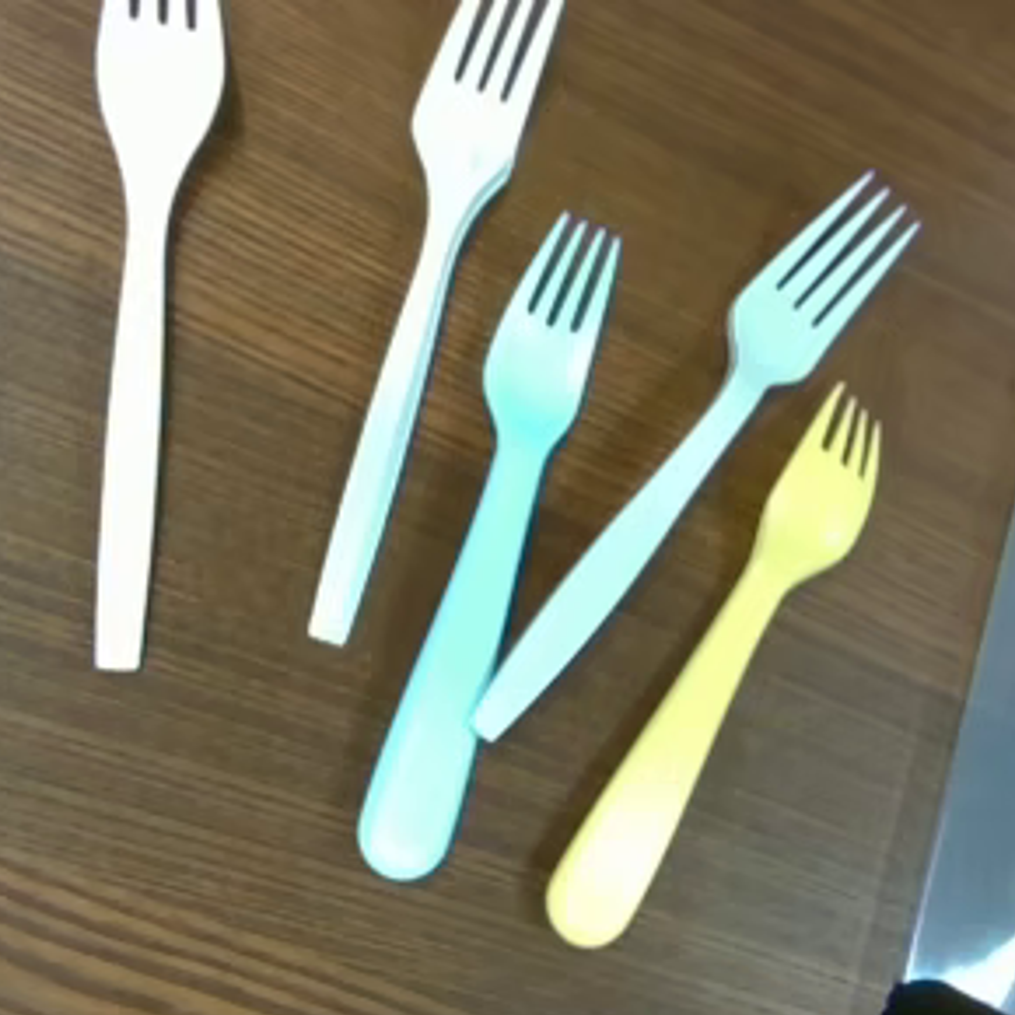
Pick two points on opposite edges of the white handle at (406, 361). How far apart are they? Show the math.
Real size: about 11.1 cm
Edge pixels: (319, 637), (459, 196)
Size in pixels = sqrt((459 - 319)^2 + (637 - 196)^2) = 463 px
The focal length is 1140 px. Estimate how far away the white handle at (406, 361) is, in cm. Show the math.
Depth = focal length * real size / size in pixels = 1140 * 11.1 / 463 = 27.3 cm
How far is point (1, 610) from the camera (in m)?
0.24
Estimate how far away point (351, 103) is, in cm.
27.2
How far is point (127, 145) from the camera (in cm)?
24.7
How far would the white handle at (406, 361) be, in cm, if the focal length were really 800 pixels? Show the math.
Depth = focal length * real size / size in pixels = 800 * 11.1 / 463 = 19.2 cm
